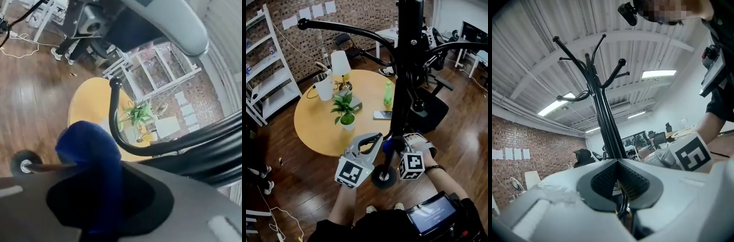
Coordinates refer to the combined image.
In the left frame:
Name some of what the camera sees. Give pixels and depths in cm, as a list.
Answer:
- cloth (95, 163): 9.7 cm

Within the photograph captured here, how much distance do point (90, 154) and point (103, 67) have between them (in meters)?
2.936

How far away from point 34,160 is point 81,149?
101.8cm

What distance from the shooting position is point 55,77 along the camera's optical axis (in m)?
1.146

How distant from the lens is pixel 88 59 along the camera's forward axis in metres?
2.038

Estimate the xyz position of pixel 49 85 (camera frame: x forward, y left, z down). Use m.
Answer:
(1.039, 0.934, -0.454)

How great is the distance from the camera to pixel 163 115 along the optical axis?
2618 mm

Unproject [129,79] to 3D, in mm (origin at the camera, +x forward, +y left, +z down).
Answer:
(2173, -215, -977)

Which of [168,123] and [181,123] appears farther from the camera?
[181,123]

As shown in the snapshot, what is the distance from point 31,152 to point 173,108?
9.628 ft

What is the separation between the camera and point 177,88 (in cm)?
229.9

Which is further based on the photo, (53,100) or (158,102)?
(158,102)

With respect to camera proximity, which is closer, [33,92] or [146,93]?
[33,92]

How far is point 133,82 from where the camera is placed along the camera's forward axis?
2.281 m

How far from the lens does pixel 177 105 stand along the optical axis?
94.45 inches

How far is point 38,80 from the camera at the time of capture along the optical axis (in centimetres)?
91.0

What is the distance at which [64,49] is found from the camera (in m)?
1.244

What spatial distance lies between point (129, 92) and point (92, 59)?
1425 mm
